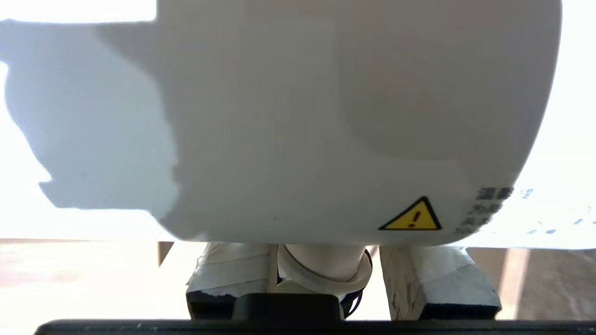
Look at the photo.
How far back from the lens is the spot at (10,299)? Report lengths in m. I'd say 0.287 meters.
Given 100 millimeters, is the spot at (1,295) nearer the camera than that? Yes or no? no
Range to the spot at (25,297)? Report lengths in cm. Maybe 28.9 centimeters.
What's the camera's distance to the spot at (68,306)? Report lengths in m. 0.297 meters, roughly.
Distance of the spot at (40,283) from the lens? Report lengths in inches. Maybe 11.4 inches.
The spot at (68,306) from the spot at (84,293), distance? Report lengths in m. ~0.022 meters
